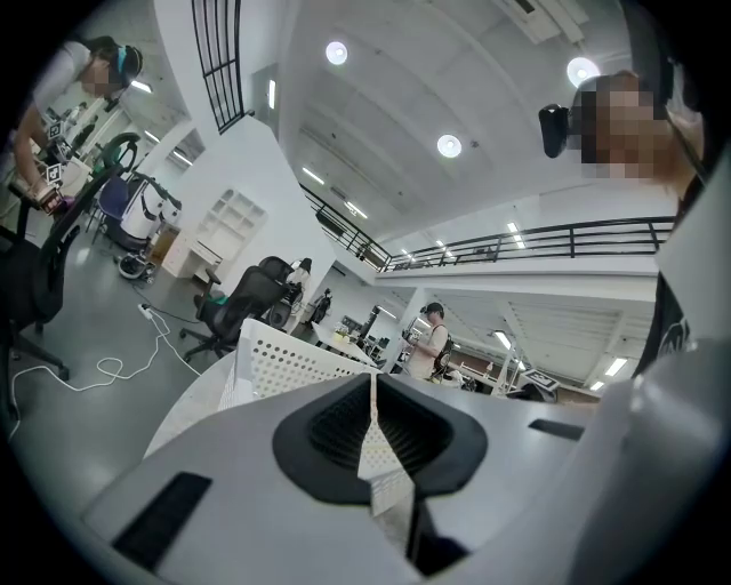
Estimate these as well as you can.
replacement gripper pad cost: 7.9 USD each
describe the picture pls A fisheye view from a gripper in a large white workshop or lab, with a white perforated item just past the jaws, office chairs on a grey floor, several people around and a railed upper level.
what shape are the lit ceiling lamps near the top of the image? They're round.
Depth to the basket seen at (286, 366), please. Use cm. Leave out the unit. 29
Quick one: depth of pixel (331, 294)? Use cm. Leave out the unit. 569
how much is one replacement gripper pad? One pad costs 7.9 USD.
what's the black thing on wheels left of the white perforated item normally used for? It's an office chair, used for sitting at a desk.
